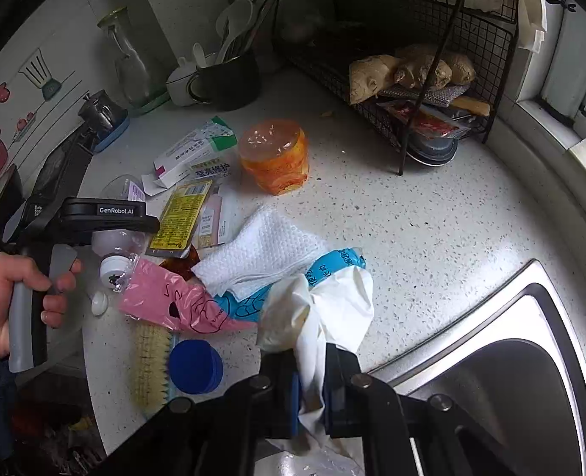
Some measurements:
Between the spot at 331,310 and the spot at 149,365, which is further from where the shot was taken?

The spot at 149,365 is deeper.

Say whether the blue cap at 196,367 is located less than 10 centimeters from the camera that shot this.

no

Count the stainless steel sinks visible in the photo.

One sink

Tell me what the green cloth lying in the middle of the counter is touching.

The cloth in the middle of the counter is white, not green, and it touches a bright blue item and a pink item.

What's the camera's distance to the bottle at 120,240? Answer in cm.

I'd say 23.1 centimeters.

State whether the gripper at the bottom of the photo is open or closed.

The gripper looks closed on a crumpled white piece of material.

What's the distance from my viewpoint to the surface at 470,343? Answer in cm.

It's about 16.0 centimeters away.

